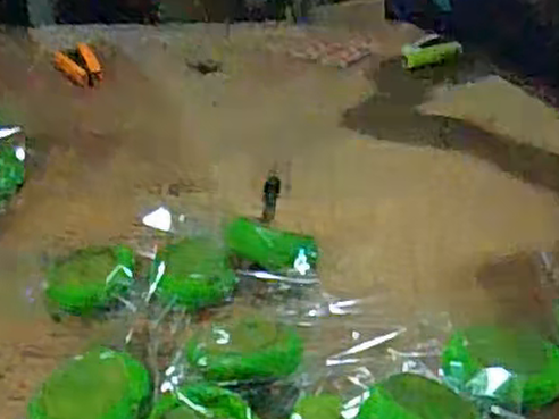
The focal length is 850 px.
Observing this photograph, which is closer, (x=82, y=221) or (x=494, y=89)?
(x=82, y=221)

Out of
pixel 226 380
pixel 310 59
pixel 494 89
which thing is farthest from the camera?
pixel 310 59

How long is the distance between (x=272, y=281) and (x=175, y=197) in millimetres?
207

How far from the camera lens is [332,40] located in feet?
3.947

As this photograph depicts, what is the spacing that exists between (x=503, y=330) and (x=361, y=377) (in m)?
0.127

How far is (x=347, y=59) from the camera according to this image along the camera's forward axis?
44.61 inches

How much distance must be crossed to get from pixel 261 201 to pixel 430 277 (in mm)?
194

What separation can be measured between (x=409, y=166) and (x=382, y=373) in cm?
33.5

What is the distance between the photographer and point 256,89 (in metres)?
1.065

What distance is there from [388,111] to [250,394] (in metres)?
0.504

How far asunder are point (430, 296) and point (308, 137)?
1.016 ft

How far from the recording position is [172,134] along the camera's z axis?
38.49 inches

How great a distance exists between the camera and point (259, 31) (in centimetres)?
126.3

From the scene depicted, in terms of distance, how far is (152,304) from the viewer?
677 mm

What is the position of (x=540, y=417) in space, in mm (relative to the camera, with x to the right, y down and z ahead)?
(182, 145, 585)

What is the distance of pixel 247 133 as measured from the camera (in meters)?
0.971

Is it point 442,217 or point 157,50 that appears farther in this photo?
point 157,50

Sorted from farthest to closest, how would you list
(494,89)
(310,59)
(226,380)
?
1. (310,59)
2. (494,89)
3. (226,380)

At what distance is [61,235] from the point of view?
801 millimetres

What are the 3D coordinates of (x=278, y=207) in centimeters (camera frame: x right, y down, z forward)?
(-0.1, -0.1, 83.8)

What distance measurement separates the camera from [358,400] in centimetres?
57.2

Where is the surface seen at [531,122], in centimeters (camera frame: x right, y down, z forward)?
(27.9, -9.6, 96.3)
